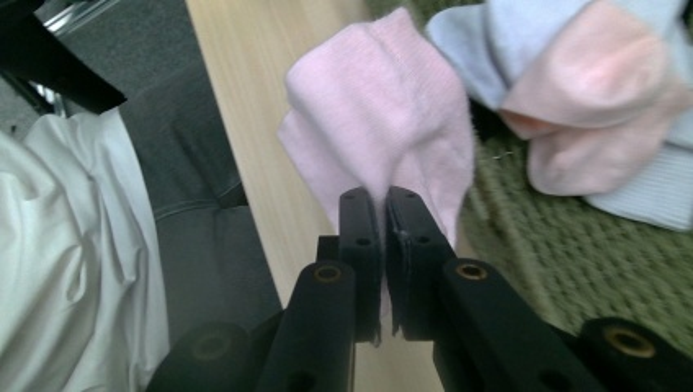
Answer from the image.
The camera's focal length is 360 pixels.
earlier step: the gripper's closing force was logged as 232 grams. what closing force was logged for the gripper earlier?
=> 232 grams
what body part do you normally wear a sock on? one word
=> foot
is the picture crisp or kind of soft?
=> kind of soft and blurry
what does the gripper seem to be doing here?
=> it seems to be picking up and sorting small pieces of cloth.
How far would I have to move to get from the basket @ (572,252) to the table @ (245,98) in a straight line, in inches? Round it.
=> ~12 inches
